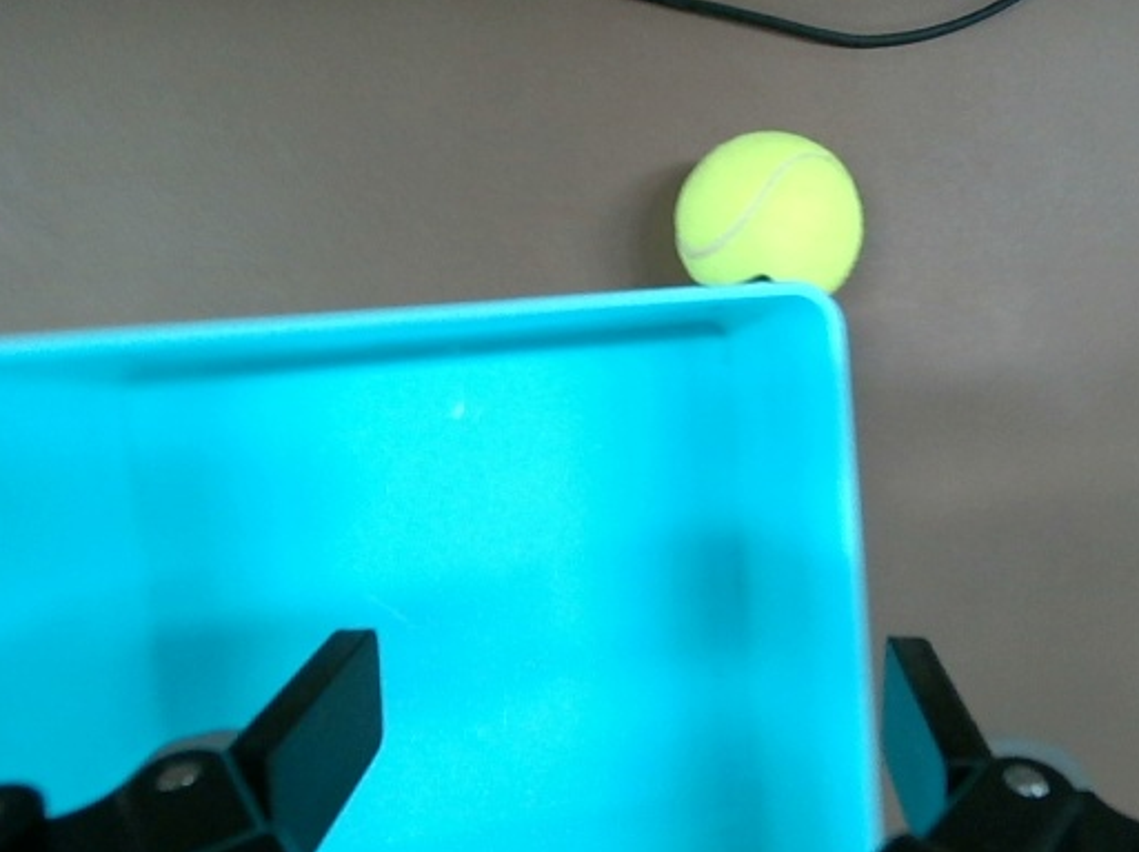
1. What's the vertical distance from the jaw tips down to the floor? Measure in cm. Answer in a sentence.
The drop is 17.2 cm.
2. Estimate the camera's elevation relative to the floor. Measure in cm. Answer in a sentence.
The camera is at 33.5 cm.
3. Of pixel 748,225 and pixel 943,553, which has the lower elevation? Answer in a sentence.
It's pixel 943,553.
